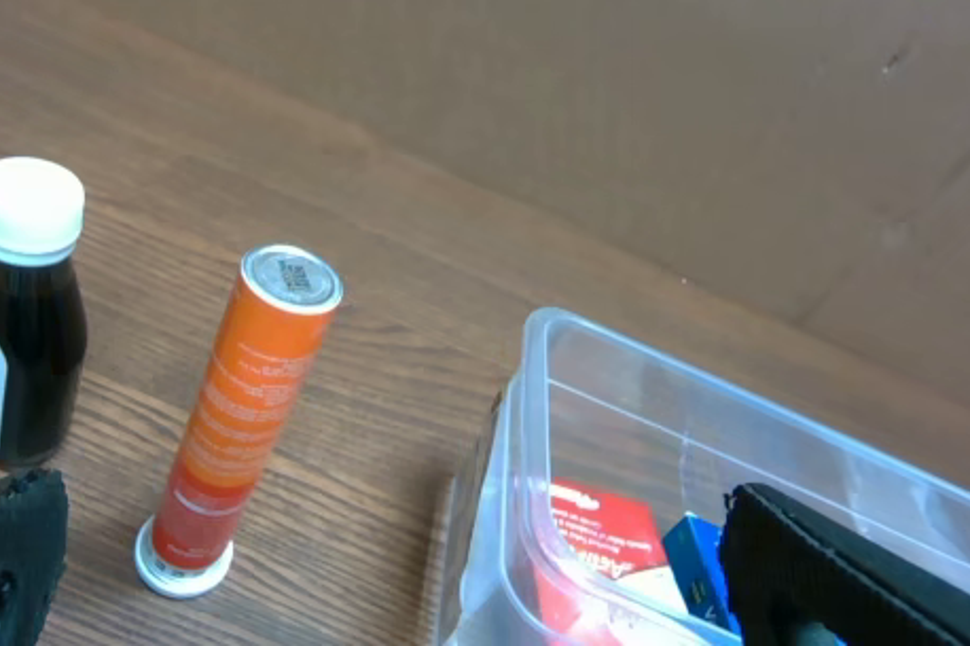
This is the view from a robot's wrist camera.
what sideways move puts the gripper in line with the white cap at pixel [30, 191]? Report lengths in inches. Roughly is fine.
Something like 4 inches left.
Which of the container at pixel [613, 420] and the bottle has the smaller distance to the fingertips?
The bottle is the nearer one.
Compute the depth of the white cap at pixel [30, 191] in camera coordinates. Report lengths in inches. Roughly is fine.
About 8 inches.
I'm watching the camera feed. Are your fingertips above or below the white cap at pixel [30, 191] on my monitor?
The fingertips appear below the white cap at pixel [30, 191] in the photo.
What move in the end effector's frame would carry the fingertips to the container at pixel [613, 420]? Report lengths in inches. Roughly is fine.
Go 4 inches right, 5 inches down and 6 inches forward.
